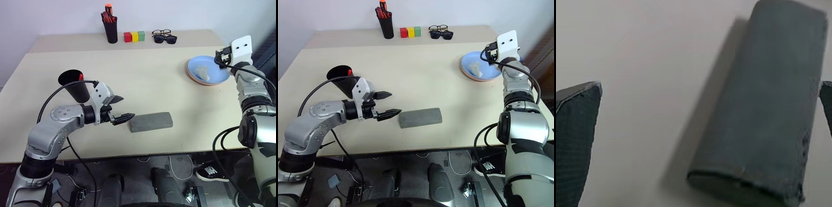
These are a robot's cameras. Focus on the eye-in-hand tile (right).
### What's the depth to the case at (770, 105) (mm)?
172 mm

### In this image, is the case at (770, 105) narrower than 100 mm? Reply YES or NO.
YES

